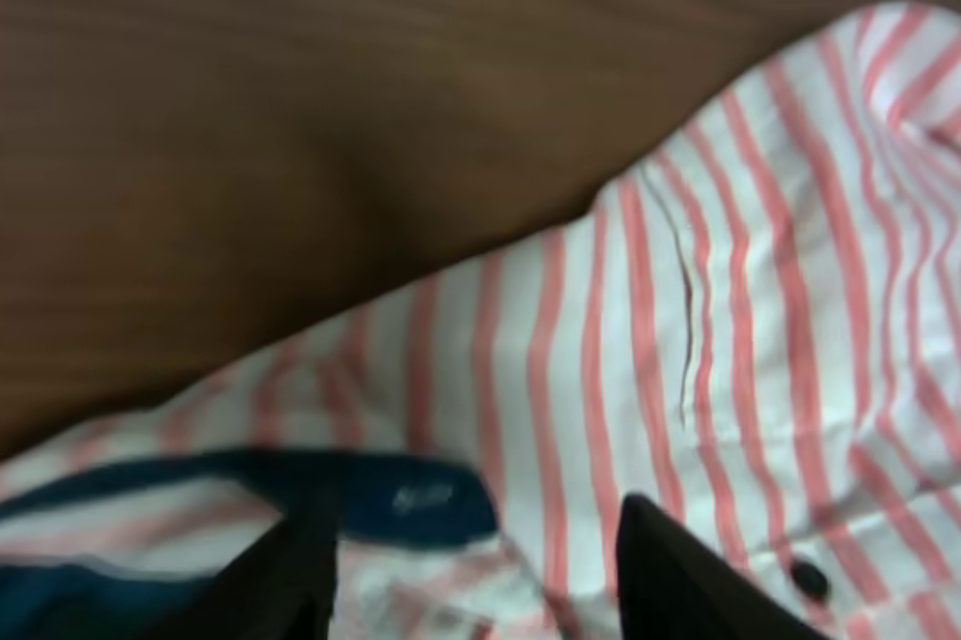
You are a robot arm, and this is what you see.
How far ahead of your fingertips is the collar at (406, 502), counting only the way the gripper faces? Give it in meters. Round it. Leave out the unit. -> 0.06
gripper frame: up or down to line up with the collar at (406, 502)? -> down
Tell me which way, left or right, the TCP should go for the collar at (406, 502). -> left
